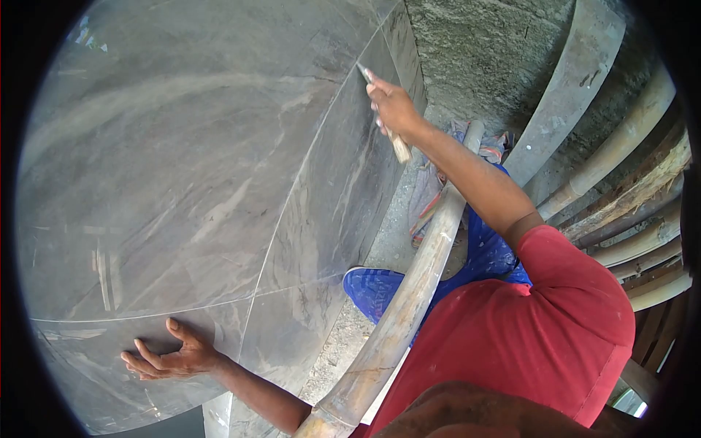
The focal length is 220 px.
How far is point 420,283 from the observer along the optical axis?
33.8 cm

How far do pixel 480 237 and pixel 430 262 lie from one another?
282 mm

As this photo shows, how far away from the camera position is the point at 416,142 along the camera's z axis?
1.097 ft

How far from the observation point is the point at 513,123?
67.0 centimetres

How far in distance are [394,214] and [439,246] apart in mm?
541

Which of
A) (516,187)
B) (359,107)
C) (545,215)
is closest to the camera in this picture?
(516,187)

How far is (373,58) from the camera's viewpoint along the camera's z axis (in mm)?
382

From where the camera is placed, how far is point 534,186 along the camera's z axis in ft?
2.389

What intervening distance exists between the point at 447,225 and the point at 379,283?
357 millimetres

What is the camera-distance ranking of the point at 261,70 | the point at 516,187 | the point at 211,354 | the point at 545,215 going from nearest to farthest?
the point at 261,70, the point at 211,354, the point at 516,187, the point at 545,215

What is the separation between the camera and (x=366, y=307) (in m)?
0.699

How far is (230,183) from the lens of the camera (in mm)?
241

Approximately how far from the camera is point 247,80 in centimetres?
19.4

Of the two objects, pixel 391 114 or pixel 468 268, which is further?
pixel 468 268

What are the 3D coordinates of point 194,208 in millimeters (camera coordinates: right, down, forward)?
(-185, -13, 205)

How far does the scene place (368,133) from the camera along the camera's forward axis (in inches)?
19.74

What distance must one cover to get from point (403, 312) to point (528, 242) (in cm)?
20.8

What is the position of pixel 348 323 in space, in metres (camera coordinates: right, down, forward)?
(-0.044, 0.482, 0.960)

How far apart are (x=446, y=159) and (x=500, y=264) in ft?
1.165

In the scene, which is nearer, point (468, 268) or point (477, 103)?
point (468, 268)

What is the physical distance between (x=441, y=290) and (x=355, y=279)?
0.293 m

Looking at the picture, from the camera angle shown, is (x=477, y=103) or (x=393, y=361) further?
(x=477, y=103)

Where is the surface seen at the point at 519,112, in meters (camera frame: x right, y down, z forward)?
(0.577, -0.383, 0.579)
